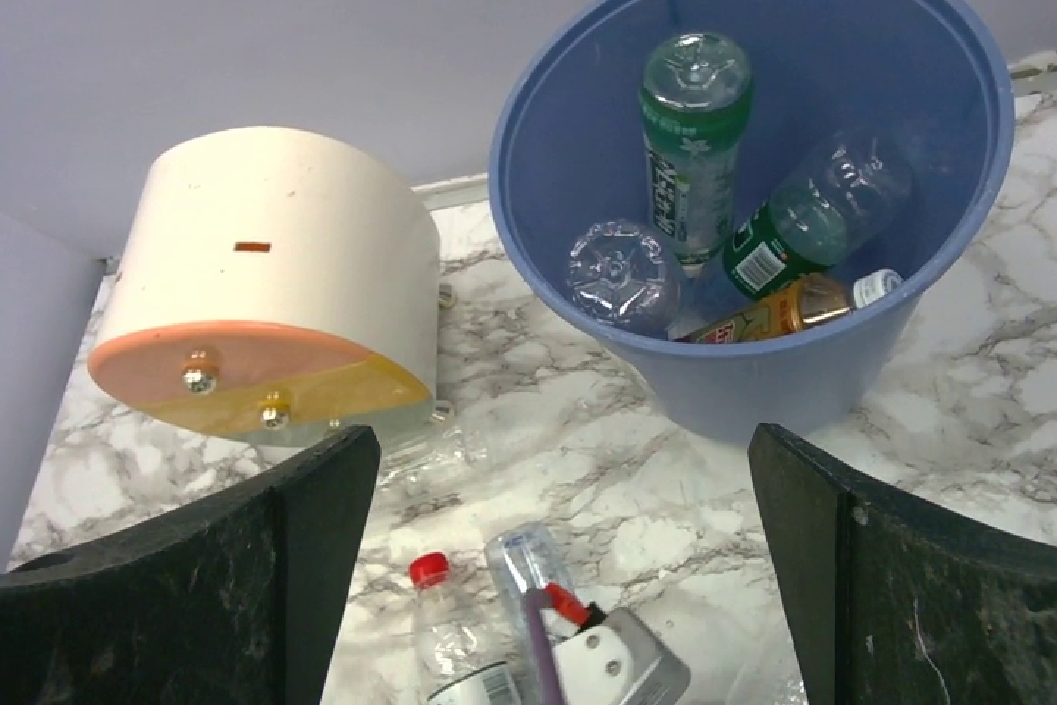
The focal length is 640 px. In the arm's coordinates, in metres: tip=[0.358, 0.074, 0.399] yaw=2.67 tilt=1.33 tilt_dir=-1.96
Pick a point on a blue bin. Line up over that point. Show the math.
Blue bin: pixel (862, 62)
Spot straight below the gripper: (725, 588)
Gap right in the image ≈ 0.126 m
Gap up in the image ≈ 0.257 m
Image right, in the arm's axes = (cos(yaw), sin(yaw)) = (cos(2.67), sin(2.67)) = (-0.891, 0.454)
Image up, in the arm's axes = (-sin(yaw), cos(yaw)) = (-0.454, -0.891)
Move = gap right × image right + gap up × image up = 0.126 × (-0.891, 0.454) + 0.257 × (-0.454, -0.891) = (-0.229, -0.172) m
New position = tip + move = (0.358, 0.074) + (-0.229, -0.172) = (0.129, -0.098) m
Distance to move = √((-0.229)² + (-0.172)²) = 0.286 m
Lined up already (within 0.02 m)? 0.286 ≥ 0.02, so no
